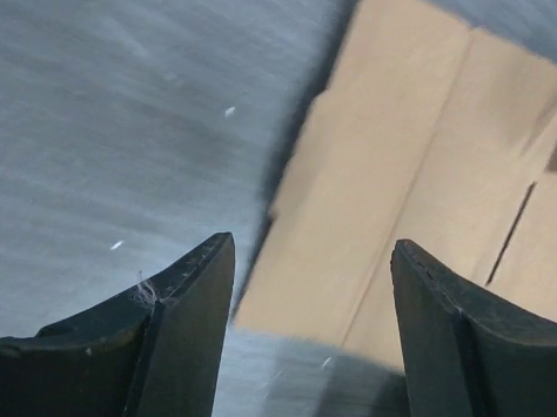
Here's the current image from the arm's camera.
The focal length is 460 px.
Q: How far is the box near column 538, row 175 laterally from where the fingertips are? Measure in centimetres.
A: Roughly 11.8 centimetres right for the box near column 538, row 175.
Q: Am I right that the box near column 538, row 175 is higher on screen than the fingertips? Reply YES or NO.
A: YES.
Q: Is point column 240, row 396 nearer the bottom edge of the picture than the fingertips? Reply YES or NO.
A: YES.
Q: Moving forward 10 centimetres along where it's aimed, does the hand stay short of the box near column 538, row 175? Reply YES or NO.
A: NO.
